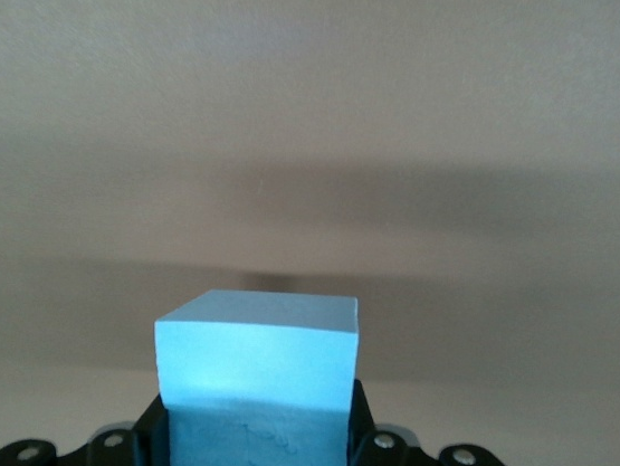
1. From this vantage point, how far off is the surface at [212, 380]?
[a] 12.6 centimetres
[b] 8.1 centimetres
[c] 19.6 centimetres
a
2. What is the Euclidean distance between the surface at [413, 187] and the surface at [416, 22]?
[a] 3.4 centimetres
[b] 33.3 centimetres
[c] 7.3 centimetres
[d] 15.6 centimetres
c
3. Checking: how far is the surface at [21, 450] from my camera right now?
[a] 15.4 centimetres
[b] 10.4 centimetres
b
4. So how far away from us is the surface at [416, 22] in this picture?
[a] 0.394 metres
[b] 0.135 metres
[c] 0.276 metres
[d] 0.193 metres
d
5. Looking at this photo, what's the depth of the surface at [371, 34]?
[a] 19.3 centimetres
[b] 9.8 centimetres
a
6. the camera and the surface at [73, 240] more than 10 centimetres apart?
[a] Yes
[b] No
a
